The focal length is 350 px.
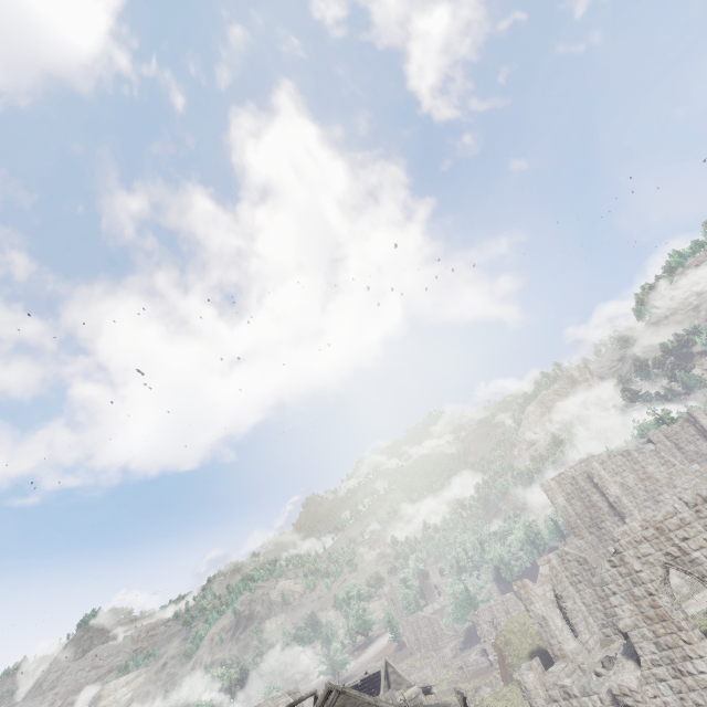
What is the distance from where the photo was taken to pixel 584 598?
26719 mm

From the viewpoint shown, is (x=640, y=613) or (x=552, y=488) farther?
(x=552, y=488)

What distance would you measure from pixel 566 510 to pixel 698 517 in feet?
77.1

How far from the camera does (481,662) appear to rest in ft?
153

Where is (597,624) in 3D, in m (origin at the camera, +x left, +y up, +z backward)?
(-17.87, -19.90, -25.94)

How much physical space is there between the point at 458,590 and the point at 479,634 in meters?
14.9

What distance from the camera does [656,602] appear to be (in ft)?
54.5

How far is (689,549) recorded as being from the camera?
16109mm

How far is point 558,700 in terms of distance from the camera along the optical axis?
1881 centimetres

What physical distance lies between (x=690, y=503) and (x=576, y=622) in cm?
1556

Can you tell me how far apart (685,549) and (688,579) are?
17.8m

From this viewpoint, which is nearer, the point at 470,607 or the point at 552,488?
the point at 552,488

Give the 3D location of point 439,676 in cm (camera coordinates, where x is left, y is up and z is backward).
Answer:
(-1318, -4973, -5441)

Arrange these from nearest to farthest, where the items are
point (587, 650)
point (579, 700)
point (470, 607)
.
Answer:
point (579, 700) → point (587, 650) → point (470, 607)

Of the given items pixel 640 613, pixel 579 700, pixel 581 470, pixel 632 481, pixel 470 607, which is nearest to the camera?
pixel 640 613

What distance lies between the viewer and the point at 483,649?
49875mm

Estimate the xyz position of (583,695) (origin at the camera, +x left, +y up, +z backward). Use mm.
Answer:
(-11748, -17440, -18031)

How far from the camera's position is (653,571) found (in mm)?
16875

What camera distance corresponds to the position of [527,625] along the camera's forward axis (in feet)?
96.7

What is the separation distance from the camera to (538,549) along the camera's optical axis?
70938mm

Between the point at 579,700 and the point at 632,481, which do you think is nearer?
the point at 579,700

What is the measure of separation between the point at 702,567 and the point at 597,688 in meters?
8.44

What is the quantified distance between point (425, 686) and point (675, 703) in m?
32.4
